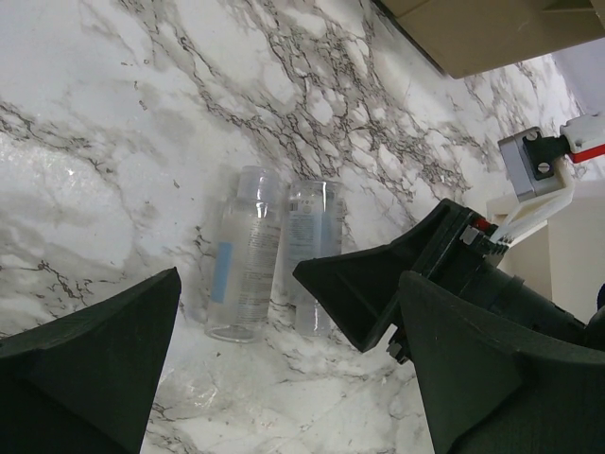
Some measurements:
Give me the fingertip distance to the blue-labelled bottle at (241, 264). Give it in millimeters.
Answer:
Around 97mm.
